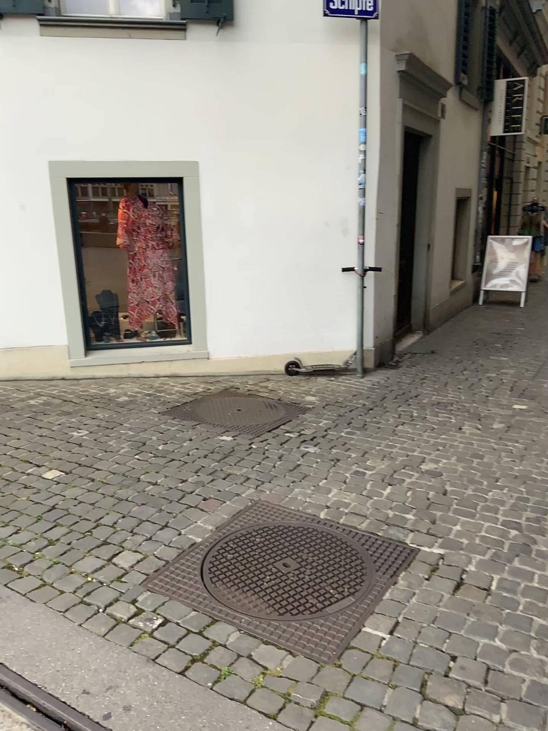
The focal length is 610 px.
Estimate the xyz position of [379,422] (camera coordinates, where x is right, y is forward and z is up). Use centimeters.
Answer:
(73, 416, -44)

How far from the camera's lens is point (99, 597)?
7.15 ft

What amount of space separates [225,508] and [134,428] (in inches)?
50.2

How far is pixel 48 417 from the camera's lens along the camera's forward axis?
4145mm

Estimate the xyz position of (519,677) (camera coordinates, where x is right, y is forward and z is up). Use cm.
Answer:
(72, 178, -93)

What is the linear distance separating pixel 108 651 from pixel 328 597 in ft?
2.52

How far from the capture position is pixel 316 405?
4.62m

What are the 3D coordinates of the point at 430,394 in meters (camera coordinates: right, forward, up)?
(1.27, 4.88, -0.29)

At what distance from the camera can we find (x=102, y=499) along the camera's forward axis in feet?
9.54

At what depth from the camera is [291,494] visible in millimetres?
3018

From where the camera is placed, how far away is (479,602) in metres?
2.13

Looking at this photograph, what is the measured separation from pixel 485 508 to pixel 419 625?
1050 mm

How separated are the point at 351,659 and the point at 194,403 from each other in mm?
2917

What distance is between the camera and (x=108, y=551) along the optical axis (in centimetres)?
248

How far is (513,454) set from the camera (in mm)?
3621

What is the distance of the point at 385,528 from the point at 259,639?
3.01ft

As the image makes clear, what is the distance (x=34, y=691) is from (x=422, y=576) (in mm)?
1373

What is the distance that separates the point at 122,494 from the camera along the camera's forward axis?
297cm
